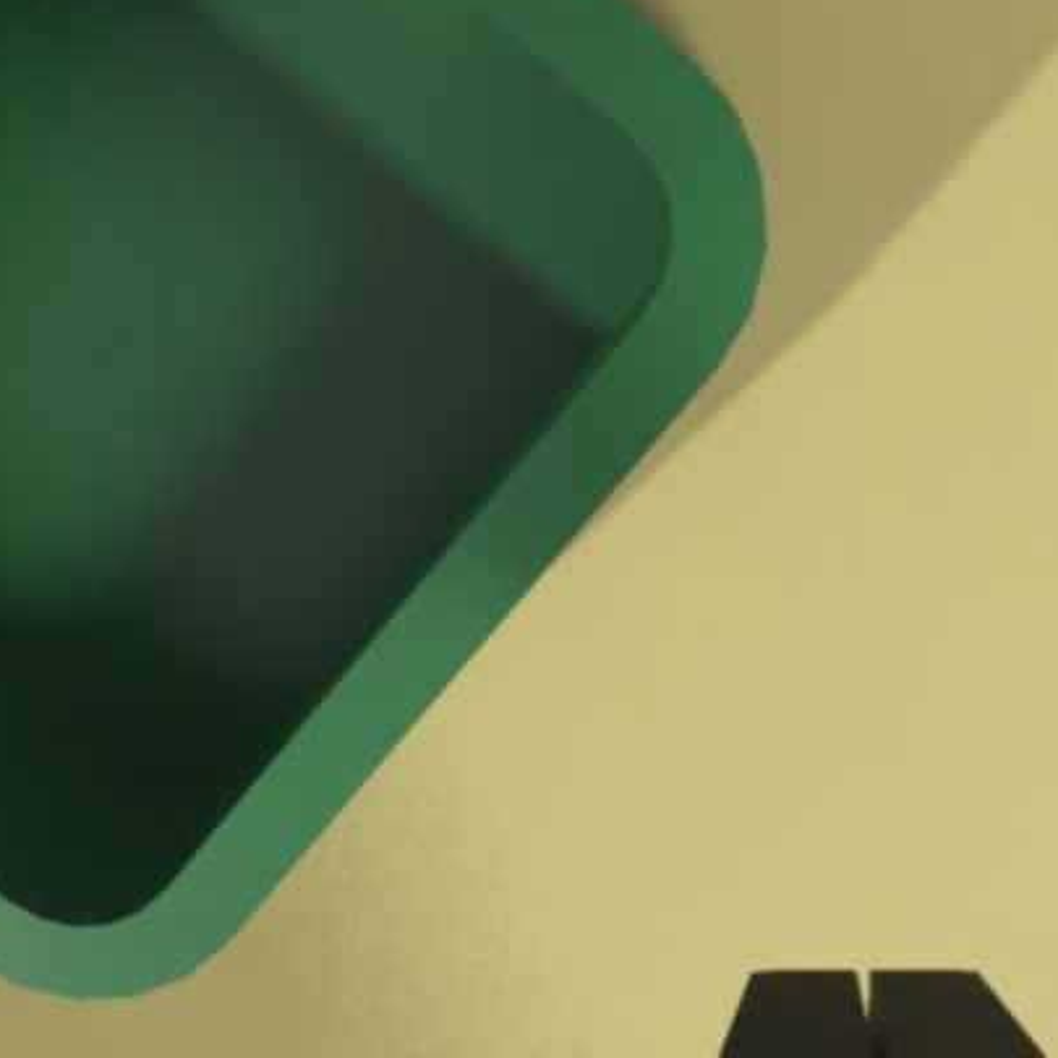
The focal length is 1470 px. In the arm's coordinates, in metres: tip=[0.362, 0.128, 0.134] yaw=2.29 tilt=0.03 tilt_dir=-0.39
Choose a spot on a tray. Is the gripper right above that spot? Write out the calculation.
Tray: at (210, 338)
Where the gripper would land: (816, 669)
Offset right in the picture ≈ -0.062 m
Offset up in the picture ≈ 0.037 m
Picture right, in the arm's axes = (cos(yaw), sin(yaw)) = (cos(2.29), sin(2.29)) = (-0.659, 0.752)
Picture up, in the arm's axes = (-sin(yaw), cos(yaw)) = (-0.752, -0.659)
Move = offset right · picture right + offset up · picture up = -0.062 · (-0.659, 0.752) + 0.037 · (-0.752, -0.659) = (0.013, -0.071) m
Target = tip + move = (0.362, 0.128) + (0.013, -0.071) = (0.375, 0.057) m
Distance to move = √(0.013² + (-0.071)²) = 0.072 m
Lined up (within 0.02 m)? 0.072 ≥ 0.02, so no
